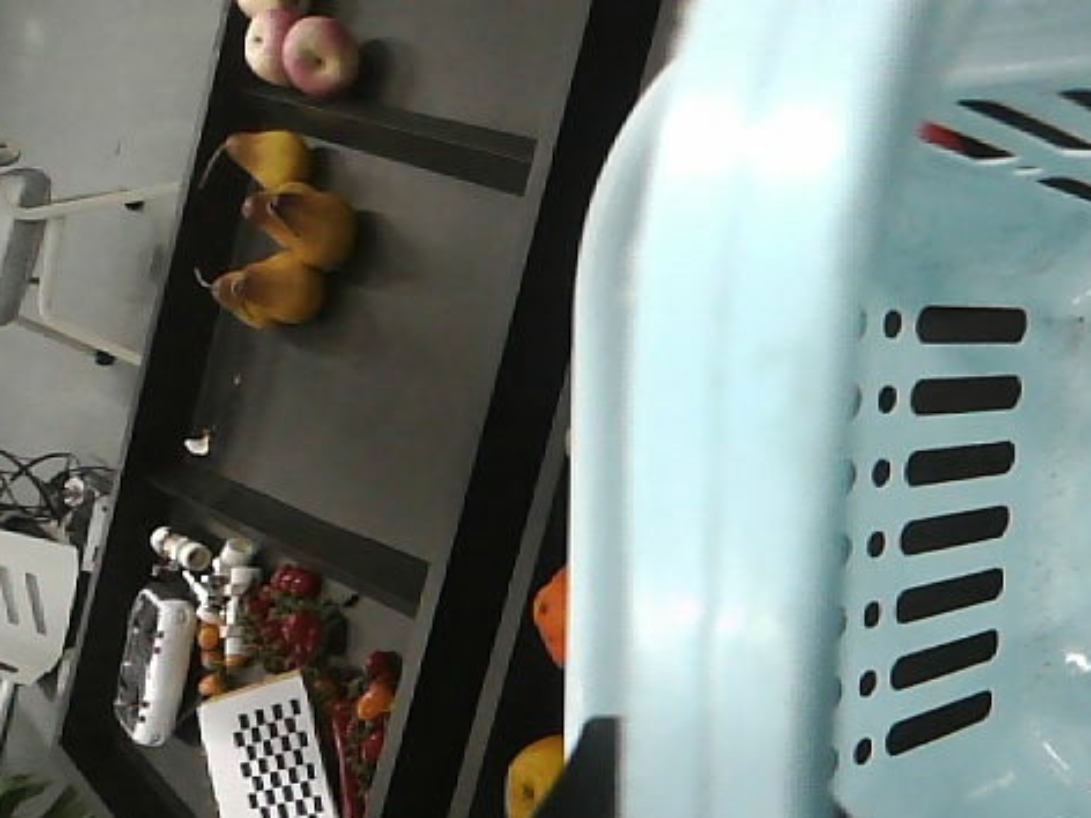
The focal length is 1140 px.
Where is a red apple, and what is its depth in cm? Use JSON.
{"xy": [322, 56], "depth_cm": 117.5}
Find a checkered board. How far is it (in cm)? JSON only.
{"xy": [260, 738], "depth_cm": 111.5}
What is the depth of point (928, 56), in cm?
8.1
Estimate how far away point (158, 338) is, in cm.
134.2
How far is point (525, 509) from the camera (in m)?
0.926
